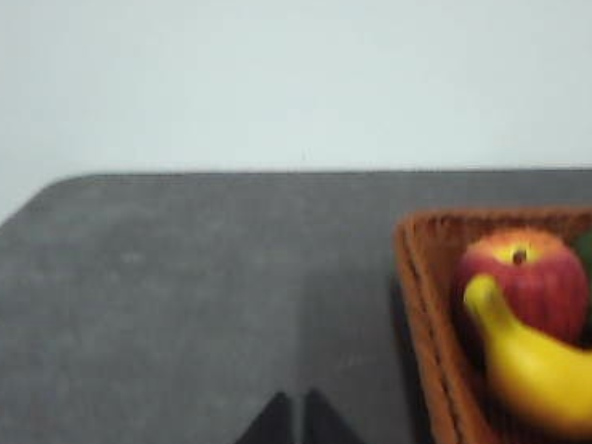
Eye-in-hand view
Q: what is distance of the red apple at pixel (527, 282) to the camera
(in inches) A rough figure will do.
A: 14 inches
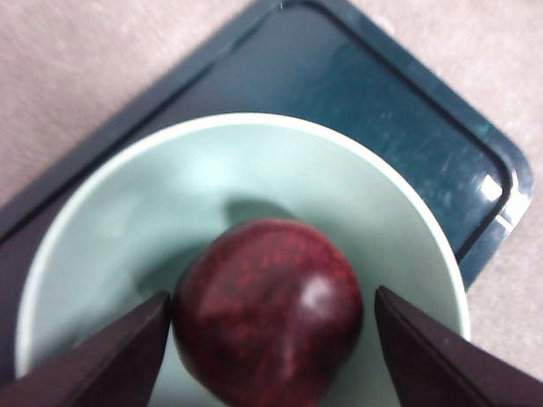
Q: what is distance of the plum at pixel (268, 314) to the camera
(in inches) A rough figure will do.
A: 4 inches
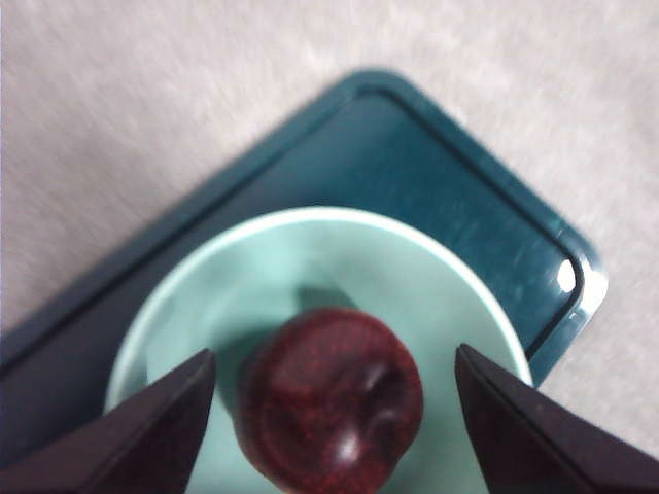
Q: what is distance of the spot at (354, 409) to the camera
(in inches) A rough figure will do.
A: 5 inches
